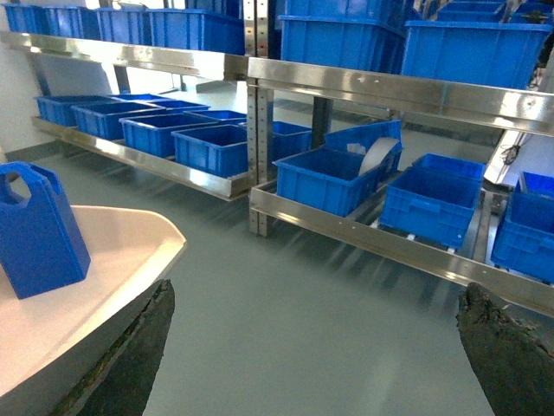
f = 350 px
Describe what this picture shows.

A gripper's view of an indoor space where many blue bins sit on two levels of metal conveyor, with a blue object on a tan surface at the left.

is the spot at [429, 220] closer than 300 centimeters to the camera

Yes

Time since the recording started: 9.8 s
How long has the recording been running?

The recording has been running for 9.8 seconds.

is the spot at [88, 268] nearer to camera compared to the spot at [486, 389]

No

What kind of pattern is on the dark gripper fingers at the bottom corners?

Fine parallel ridges

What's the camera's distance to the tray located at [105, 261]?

28.6 centimeters

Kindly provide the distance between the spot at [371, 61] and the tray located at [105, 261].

115.1 centimeters

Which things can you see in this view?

Blue plastic bins, metal conveyor frames, a tan board, a blue block-like object with a hole, a grey floor and two dark gripper fingers.

